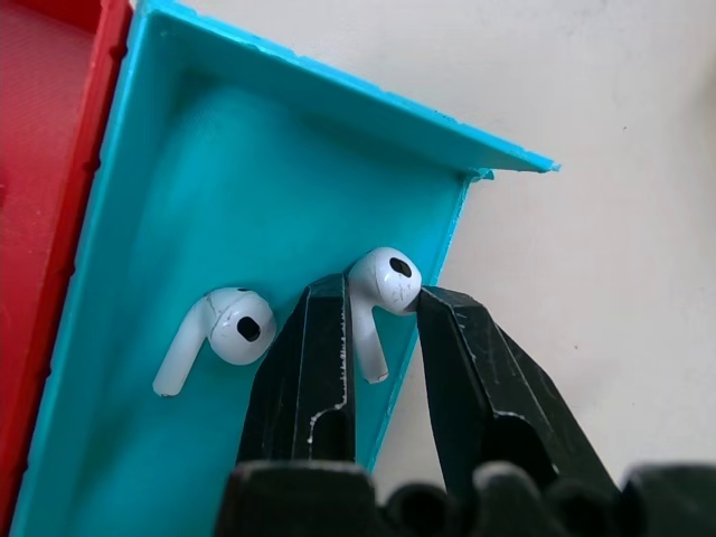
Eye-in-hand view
* **depth reading for the blue tray at <168, 190> (m):** 0.09
* **the surface at <321, 194> depth beyond the surface at <245, 67> (m):** 0.03
* **distance camera to the surface at <151, 403> (m):** 0.10
* **the surface at <530, 86> depth value (m):** 0.11
* **lens-to-surface at <678, 375> distance (m):** 0.14
* **the surface at <340, 169> z distance from camera (m):** 0.10
* **the surface at <606, 144> camera distance (m):** 0.12
